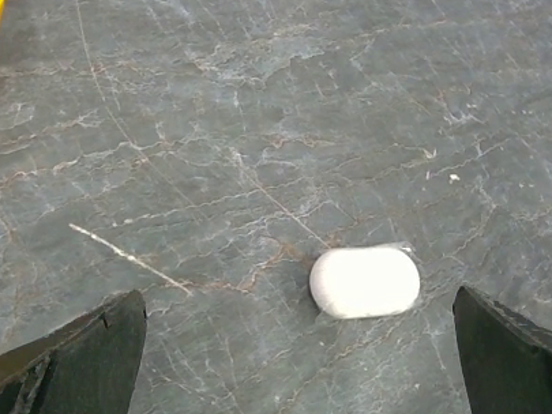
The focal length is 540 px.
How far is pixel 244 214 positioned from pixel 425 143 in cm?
15.5

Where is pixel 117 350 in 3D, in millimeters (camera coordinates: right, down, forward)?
(-38, 34, 128)

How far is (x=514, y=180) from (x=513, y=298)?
99mm

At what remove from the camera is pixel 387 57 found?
407 mm

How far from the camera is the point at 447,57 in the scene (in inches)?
17.09

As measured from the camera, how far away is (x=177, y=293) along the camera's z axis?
0.274 meters

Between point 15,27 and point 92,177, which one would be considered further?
point 15,27

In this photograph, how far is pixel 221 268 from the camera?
288 millimetres

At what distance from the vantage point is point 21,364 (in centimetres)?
9.4

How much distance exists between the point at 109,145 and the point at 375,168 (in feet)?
0.549

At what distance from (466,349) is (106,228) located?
0.197m

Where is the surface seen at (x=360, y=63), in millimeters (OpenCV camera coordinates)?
(62, -105, 394)

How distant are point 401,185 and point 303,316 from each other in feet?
0.399

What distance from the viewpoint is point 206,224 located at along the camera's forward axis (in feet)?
0.972

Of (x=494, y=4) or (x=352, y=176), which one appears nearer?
(x=352, y=176)

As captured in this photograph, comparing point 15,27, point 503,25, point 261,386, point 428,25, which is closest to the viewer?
point 261,386

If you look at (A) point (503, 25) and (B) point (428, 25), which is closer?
(B) point (428, 25)

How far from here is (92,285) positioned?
10.28 inches

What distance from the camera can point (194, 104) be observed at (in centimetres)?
32.7

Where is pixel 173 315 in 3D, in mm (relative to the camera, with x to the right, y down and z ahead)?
(-51, 55, 268)

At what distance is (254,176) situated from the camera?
320 mm

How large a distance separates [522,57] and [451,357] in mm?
299

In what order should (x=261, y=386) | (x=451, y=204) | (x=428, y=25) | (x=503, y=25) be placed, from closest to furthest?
(x=261, y=386) → (x=451, y=204) → (x=428, y=25) → (x=503, y=25)
